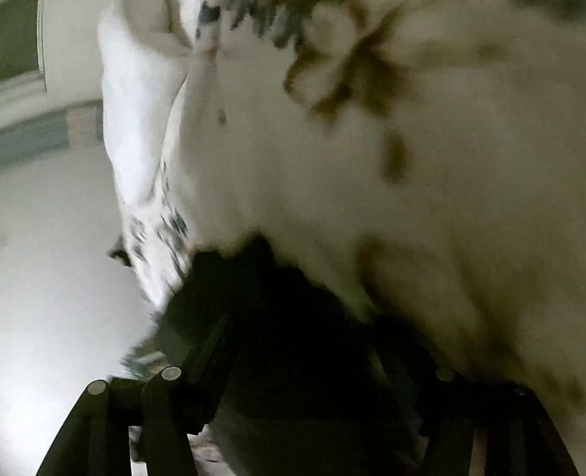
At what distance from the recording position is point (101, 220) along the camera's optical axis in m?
1.68

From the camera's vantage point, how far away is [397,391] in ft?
0.25

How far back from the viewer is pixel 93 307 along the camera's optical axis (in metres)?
1.51

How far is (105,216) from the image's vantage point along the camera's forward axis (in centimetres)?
170.3

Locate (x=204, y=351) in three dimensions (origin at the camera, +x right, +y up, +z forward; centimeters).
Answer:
(-3.4, -4.2, 9.5)

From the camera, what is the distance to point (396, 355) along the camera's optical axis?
0.09 m

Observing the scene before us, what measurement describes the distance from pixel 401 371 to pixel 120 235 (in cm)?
210.9

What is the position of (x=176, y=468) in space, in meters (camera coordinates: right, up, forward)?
(-0.028, -0.052, 0.043)

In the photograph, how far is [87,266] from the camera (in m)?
1.54

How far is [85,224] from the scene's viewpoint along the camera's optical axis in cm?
159.8

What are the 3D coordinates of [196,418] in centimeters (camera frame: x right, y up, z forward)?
(-3.1, -5.5, 6.8)

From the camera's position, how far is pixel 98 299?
5.058ft

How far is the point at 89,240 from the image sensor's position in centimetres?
159.4

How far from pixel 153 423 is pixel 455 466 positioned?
0.08m
